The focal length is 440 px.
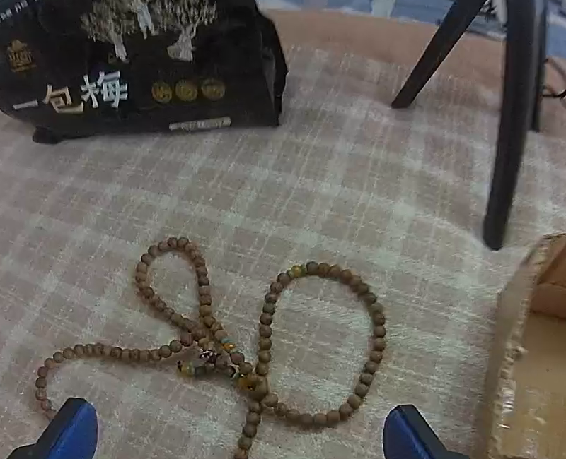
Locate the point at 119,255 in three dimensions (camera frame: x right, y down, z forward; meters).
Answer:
(-0.102, 0.015, 0.259)

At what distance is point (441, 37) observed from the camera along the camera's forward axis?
0.253m

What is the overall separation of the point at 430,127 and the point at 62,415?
29.8 centimetres

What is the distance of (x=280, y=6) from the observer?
0.465 meters

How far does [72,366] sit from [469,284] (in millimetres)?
228

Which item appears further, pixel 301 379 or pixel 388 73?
pixel 388 73

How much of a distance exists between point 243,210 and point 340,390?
4.94 inches

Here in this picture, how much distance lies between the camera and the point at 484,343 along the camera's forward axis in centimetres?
20.5

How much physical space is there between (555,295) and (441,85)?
21.0 centimetres

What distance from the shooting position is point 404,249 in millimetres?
244

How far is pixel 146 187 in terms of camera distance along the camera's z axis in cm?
29.2

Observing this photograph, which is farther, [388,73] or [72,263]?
[388,73]

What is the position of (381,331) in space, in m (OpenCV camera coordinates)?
(0.050, 0.050, 0.212)

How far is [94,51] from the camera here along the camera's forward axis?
0.275 meters

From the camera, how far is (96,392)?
0.206 meters

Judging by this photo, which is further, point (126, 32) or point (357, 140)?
point (357, 140)

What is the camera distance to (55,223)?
28.2 cm

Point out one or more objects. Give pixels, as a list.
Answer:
- long brown wooden bead necklace (223,366)
